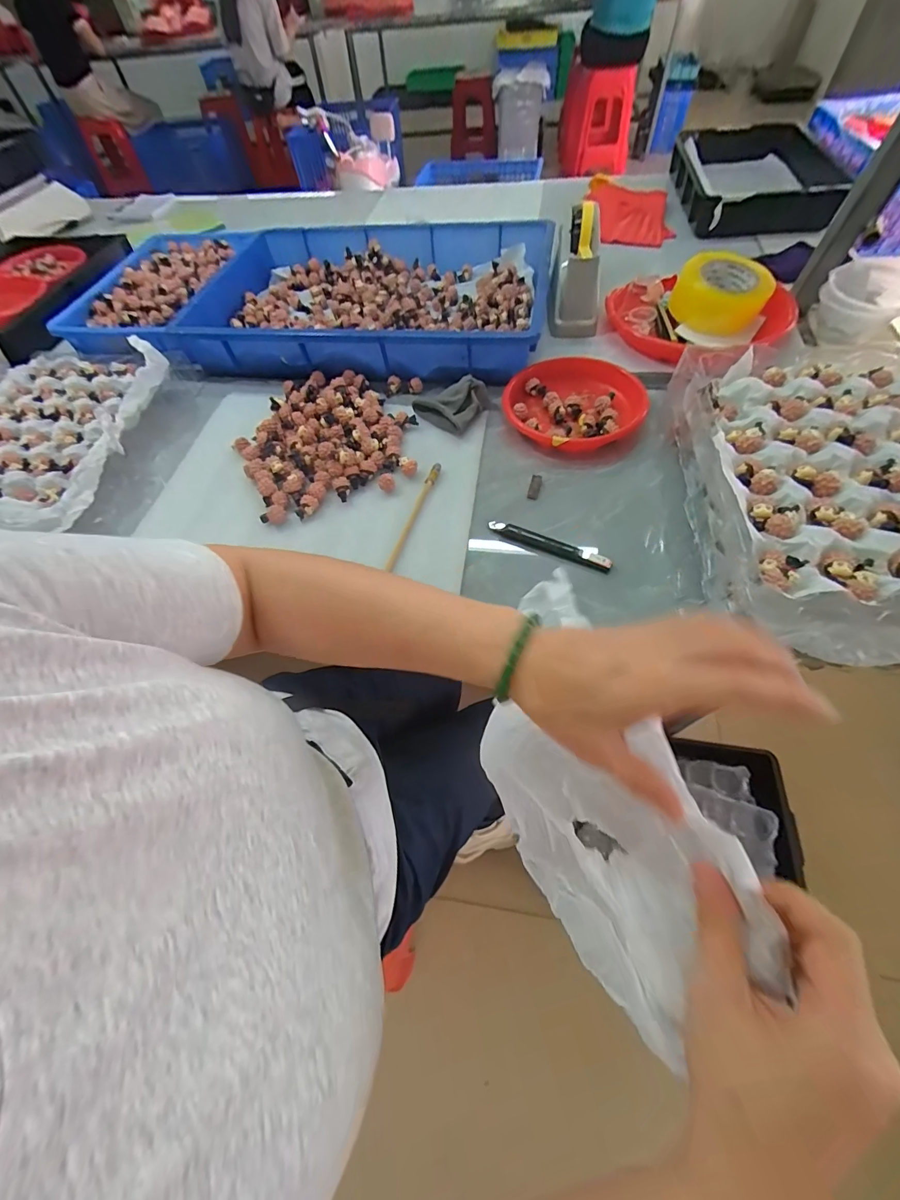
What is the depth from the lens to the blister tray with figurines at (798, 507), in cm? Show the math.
Edge pixels: (802, 348), (802, 656)
True size parallel to the image plane ≈ 28.5 cm
Apparent size = 656 − 348 = 308 px
Focal length ≈ 410 px
Depth = focal length × true size / apparent size = 410 × 28.5 / 308 = 37.9 cm
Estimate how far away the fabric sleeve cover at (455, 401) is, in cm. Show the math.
Edge pixels: (416, 415), (485, 386)
True size parallel to the image plane ≈ 10.1 cm
Apparent size = √((485 − 416)² + (415 − 386)²) = 75 px
Depth = focal length × true size / apparent size = 410 × 10.1 / 75 = 55.2 cm
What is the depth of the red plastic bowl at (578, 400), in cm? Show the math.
Edge pixels: (502, 406), (649, 406)
True size parallel to the image plane ≈ 19.7 cm
Apparent size = 649 − 502 = 147 px
Depth = focal length × true size / apparent size = 410 × 19.7 / 147 = 54.9 cm
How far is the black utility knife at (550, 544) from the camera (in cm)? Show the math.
Edge pixels: (487, 526), (612, 566)
True size parallel to the image plane ≈ 14.2 cm
Apparent size = √((612 − 487)² + (566 − 526)²) = 131 px
Depth = focal length × true size / apparent size = 410 × 14.2 / 131 = 44.4 cm
